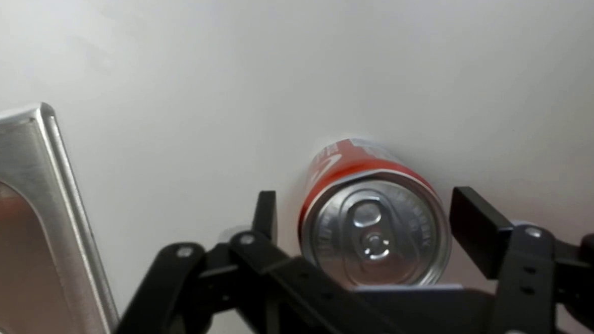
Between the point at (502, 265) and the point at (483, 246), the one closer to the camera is the point at (502, 265).
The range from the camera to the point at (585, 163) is 230 mm.
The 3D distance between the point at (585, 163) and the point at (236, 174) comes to 219 mm.
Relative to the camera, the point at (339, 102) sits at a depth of 233 mm.
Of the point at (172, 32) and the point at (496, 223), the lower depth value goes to the point at (496, 223).
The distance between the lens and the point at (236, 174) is 243 mm.
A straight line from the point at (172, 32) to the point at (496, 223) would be 208 mm long.
